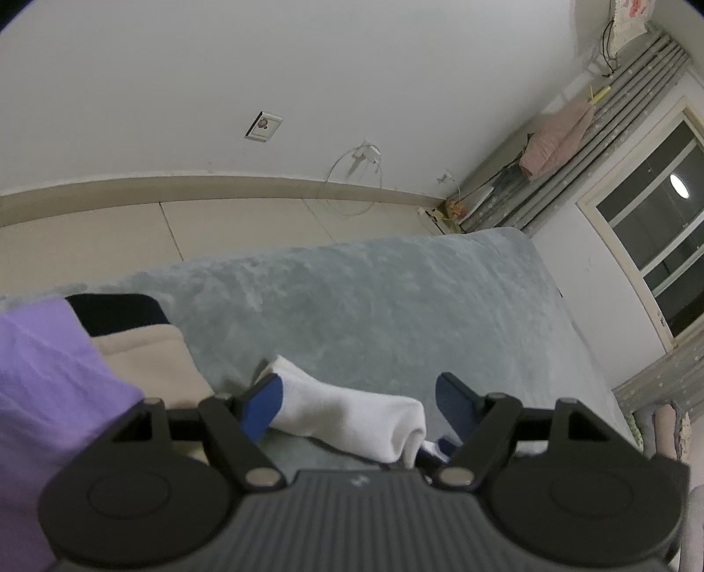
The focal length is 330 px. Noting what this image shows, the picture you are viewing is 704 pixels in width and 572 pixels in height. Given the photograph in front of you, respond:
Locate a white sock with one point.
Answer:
(352, 418)

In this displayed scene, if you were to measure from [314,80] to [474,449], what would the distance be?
3.299 ft

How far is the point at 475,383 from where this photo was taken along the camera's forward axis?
38.7 centimetres

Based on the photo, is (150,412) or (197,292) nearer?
(150,412)

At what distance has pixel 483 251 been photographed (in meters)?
0.74

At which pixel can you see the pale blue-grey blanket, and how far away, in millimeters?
(395, 299), 363 millimeters

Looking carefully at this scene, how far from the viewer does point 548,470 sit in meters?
0.06

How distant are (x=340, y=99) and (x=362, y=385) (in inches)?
38.90

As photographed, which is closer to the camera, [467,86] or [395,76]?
[395,76]

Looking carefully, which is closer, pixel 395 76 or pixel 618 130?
pixel 395 76

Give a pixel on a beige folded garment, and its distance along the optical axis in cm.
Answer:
(144, 352), 12.1 cm

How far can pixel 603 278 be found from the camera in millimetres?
1959

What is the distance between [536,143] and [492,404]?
7.147 feet

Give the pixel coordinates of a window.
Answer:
(650, 229)

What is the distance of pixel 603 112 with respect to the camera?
152.9 cm

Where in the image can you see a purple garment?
(53, 395)

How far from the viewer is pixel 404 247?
45.6cm

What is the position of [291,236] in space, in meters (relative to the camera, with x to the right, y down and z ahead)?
(-0.248, -0.227, 1.114)

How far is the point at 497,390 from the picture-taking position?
417 mm

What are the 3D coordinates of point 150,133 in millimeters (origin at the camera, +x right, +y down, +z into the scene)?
(-521, -413, 603)

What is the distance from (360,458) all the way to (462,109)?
165.1 cm

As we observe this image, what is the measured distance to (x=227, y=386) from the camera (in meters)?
0.19
